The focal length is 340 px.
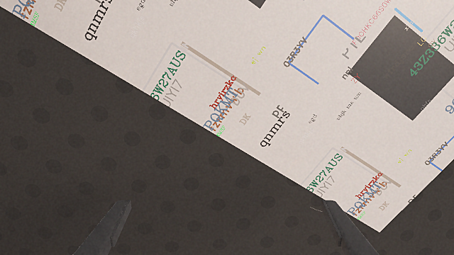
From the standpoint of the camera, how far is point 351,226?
0.163 m

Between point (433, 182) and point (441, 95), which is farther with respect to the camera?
point (433, 182)

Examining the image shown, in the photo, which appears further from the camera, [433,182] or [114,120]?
[433,182]

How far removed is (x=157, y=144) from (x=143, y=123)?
1.6 centimetres

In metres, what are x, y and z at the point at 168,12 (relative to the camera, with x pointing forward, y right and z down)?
(0.182, -0.032, -0.062)

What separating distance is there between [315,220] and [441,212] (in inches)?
3.60

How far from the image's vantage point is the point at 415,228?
24.7 centimetres

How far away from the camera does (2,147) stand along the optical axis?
209mm

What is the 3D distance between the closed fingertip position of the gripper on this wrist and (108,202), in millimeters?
90

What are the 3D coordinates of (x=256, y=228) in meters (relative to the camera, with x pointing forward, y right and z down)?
(0.240, 0.021, 0.072)

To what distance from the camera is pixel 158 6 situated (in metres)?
0.181

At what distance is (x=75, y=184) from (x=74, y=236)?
0.042m

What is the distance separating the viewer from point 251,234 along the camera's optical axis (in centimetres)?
24.2

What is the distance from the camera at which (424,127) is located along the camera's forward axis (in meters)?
0.215

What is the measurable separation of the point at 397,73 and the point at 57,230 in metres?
0.246

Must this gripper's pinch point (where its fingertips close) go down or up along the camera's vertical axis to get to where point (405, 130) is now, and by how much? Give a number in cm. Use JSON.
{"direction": "up", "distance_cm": 4.1}

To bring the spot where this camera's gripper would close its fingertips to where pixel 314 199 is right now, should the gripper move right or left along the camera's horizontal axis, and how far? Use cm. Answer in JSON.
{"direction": "right", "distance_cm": 6.1}

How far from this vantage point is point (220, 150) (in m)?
0.216

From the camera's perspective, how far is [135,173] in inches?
8.63

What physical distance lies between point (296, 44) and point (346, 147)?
0.249 feet

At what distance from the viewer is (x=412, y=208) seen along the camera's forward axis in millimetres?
239

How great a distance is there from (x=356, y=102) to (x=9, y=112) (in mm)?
210

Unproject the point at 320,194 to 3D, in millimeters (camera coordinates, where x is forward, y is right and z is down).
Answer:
(231, 64, 46)

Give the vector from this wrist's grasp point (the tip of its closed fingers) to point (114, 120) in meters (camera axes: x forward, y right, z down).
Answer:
(0.019, -0.069, -0.046)
